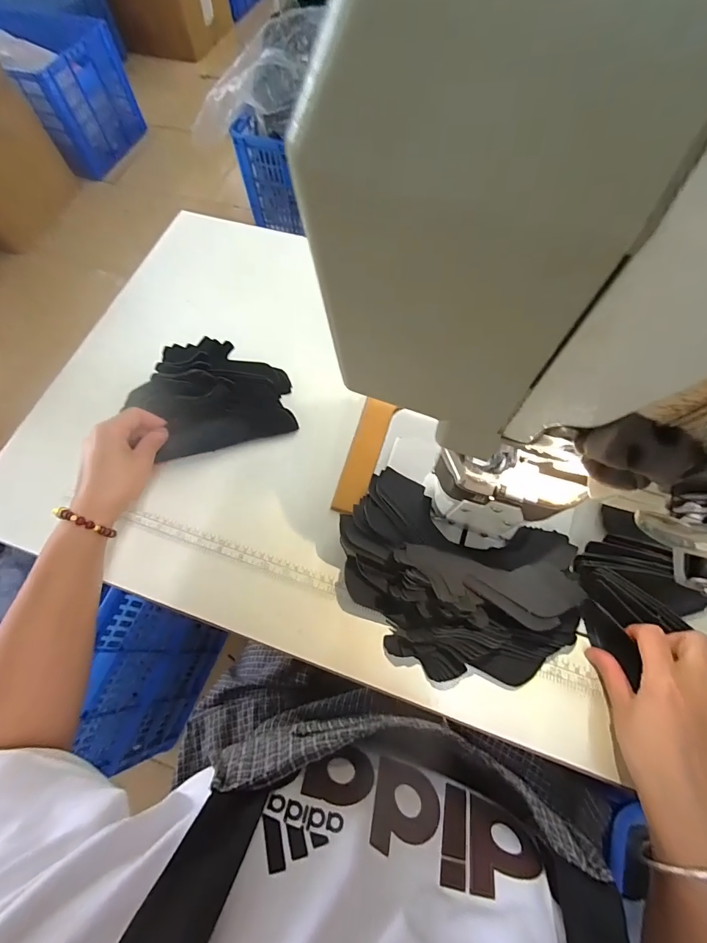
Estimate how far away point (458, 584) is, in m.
0.354
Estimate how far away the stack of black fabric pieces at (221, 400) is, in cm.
48.7
